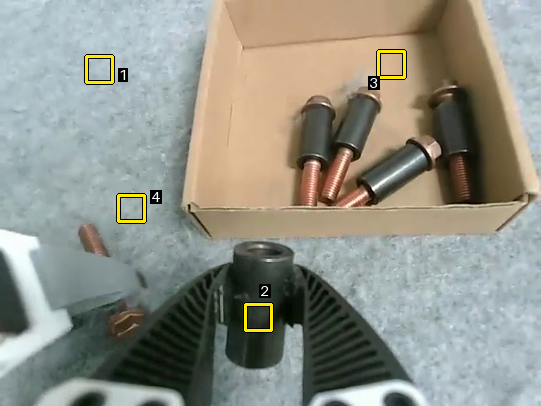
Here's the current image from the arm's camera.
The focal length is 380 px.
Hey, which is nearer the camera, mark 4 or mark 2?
Mark 2

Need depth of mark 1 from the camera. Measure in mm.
~297 mm

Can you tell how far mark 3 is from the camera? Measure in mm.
~258 mm

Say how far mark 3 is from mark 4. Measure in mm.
~192 mm

